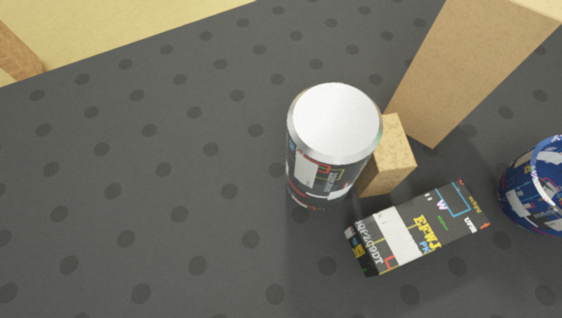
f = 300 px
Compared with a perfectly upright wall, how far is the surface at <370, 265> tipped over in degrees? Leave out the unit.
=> 0
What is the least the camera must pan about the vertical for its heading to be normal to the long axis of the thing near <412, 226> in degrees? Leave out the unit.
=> 22
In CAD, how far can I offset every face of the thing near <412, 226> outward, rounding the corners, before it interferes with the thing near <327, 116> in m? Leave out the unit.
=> 0.026
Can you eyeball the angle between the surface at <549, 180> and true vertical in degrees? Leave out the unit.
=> 24
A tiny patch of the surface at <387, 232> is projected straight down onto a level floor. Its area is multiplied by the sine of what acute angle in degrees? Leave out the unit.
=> 90
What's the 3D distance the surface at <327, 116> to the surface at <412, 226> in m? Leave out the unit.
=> 0.125
